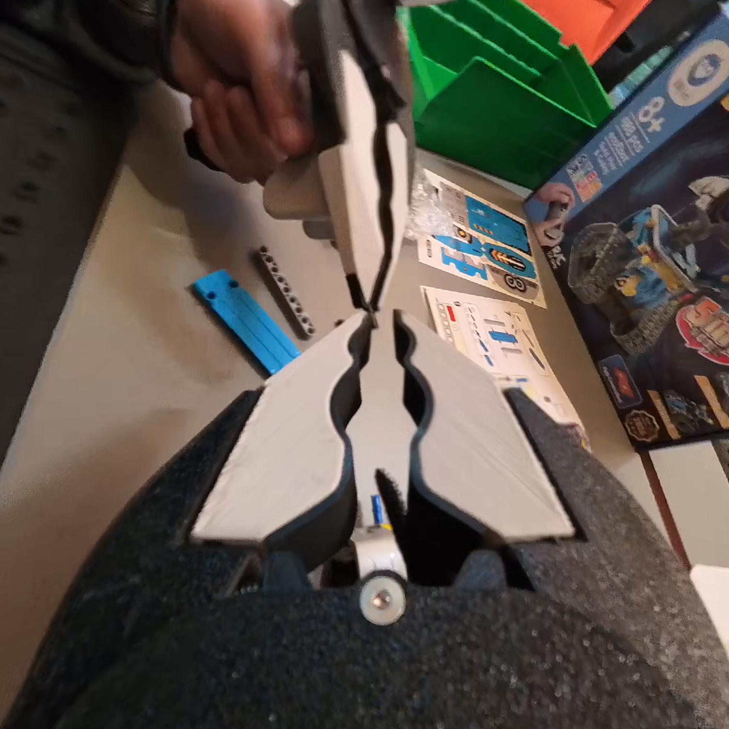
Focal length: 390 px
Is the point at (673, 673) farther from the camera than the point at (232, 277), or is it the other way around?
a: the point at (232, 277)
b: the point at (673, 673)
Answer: a
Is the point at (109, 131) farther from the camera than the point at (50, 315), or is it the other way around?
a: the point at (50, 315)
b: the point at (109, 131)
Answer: b
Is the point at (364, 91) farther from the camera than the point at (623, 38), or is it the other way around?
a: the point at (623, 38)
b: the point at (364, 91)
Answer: a
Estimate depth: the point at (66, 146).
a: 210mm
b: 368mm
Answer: a
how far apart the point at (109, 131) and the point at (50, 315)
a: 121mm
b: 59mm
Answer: a
